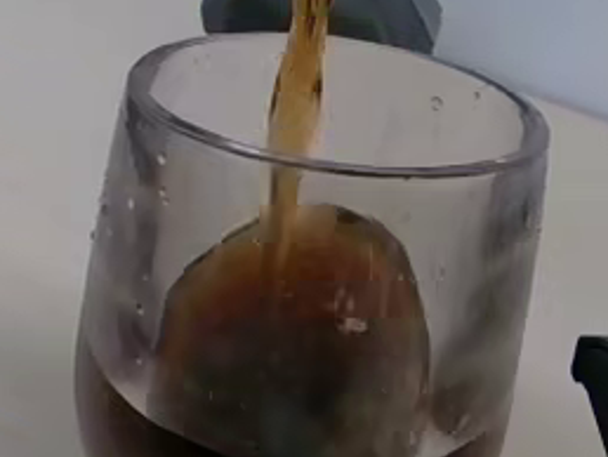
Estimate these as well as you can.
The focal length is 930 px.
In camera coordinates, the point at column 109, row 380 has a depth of 13.8 centimeters.
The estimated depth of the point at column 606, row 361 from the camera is 10.2 centimeters.
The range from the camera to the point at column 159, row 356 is 13.2 centimeters.
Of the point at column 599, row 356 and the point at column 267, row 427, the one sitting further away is the point at column 267, row 427.
